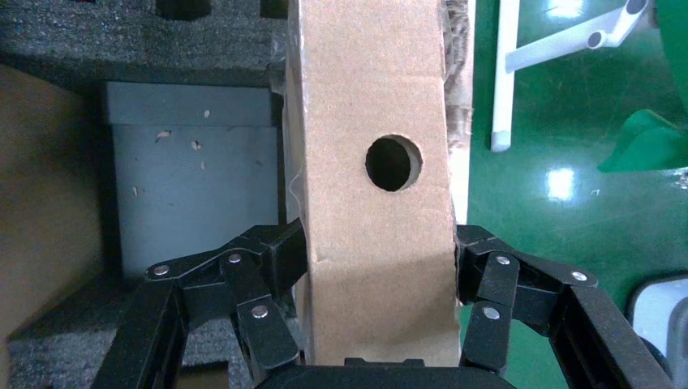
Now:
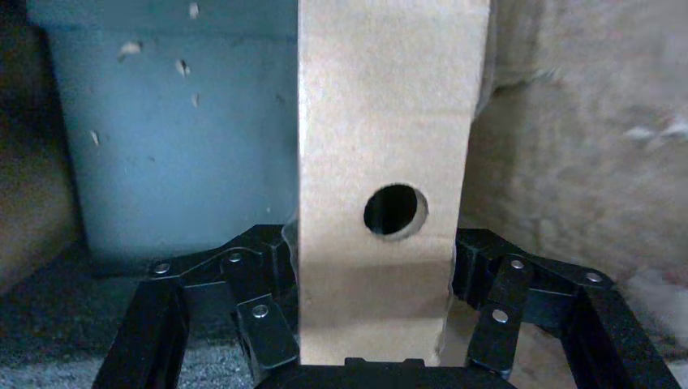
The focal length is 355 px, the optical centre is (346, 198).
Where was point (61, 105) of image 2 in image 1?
[115, 171]
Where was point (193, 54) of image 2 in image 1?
[203, 137]
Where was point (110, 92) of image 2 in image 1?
[148, 161]
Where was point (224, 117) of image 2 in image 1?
[221, 176]
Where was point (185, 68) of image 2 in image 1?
[197, 145]
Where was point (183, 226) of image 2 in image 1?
[191, 251]
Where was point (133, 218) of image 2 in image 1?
[156, 246]
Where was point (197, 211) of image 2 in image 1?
[201, 240]
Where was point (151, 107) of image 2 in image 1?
[174, 170]
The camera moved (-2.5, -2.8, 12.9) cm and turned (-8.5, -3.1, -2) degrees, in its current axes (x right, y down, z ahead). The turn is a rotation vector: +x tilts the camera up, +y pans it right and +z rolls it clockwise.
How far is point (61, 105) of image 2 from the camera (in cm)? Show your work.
In image 1: (115, 171)
Lens distortion: small
Corrected for the turn = (115, 171) rotated by (8.5, 3.1, 2) degrees = (138, 111)
Disparity in x = 138 − 61 = 77 px
Pixels from centre = 138 − 346 = -208 px
Depth = (focal length × move right − pixels from centre × move ahead) / disparity = (355 × (-2.5) − (-208) × 12.9) / 77 = (-887.5 − (-2683.2)) / 77 = 1795.7 / 77 = 23.3 cm
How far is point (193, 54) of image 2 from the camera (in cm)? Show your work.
In image 1: (203, 137)
Lens distortion: small
Corrected for the turn = (203, 137) rotated by (8.5, 3.1, 2) degrees = (223, 78)
Disparity in x = 223 − 193 = 30 px
Pixels from centre = 223 − 346 = -123 px
Depth = (focal length × move right − pixels from centre × move ahead) / disparity = (355 × (-2.5) − (-123) × 12.9) / 30 = (-887.5 − (-1586.7)) / 30 = 699.2 / 30 = 23.3 cm
